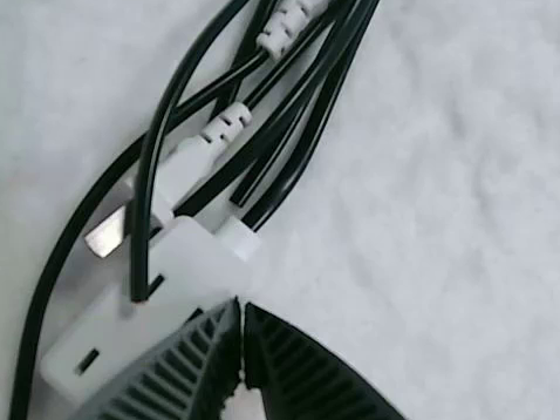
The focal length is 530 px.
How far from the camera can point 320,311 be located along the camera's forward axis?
145 millimetres

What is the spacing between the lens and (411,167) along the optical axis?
154 millimetres

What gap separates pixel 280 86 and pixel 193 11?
0.119 feet

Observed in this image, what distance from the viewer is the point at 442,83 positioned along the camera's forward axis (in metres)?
0.159

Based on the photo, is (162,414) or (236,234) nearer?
(162,414)

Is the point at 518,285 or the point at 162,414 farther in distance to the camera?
the point at 518,285

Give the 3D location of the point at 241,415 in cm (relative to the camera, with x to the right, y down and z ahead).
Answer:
(-1.0, 5.5, 13.9)

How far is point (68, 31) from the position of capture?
162mm

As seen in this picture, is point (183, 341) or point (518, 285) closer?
point (183, 341)

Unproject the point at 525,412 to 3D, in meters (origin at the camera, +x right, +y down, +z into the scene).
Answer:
(0.065, 0.053, 0.140)

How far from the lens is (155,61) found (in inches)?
6.31

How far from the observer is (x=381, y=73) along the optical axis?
16.0cm

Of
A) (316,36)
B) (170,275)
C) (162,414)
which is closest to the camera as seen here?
(162,414)

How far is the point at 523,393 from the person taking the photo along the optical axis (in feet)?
0.463

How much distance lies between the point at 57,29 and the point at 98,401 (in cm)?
11.9

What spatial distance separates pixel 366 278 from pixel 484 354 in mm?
37

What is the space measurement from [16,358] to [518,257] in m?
0.138

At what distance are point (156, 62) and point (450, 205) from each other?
9.6 centimetres

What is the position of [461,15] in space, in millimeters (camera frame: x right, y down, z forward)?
(55, -59, 163)

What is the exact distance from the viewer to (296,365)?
10.2cm

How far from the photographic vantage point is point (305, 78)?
5.83 inches

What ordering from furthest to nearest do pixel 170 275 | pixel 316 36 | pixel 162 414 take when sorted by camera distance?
pixel 316 36, pixel 170 275, pixel 162 414

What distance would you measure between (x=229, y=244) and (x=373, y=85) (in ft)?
0.213
